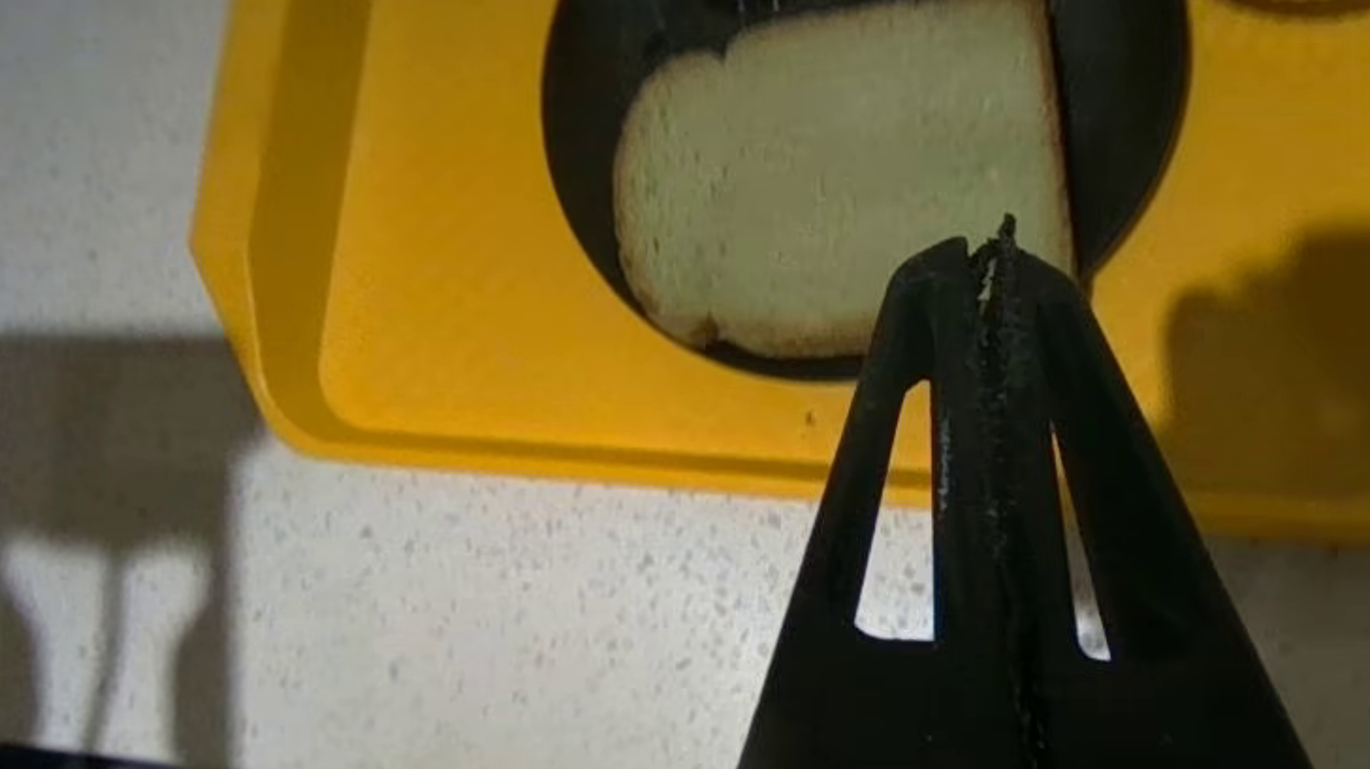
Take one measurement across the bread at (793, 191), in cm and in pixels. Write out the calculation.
Real span ≈ 13.6 cm
Edges: (618, 226), (1061, 138)
Span in the image = √((1061 − 618)² + (226 − 138)²) = 452 px
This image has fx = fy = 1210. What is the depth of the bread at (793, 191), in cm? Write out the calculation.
Distance = focal length × real span / span in the image = 1210 × 13.6 / 452 = 36.4 cm
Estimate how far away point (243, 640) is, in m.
0.420
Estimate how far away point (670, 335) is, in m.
0.365
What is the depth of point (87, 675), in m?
0.433
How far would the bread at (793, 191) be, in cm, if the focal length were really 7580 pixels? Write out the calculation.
Distance = focal length × real span / span in the image = 7580 × 13.6 / 452 = 228.1 cm
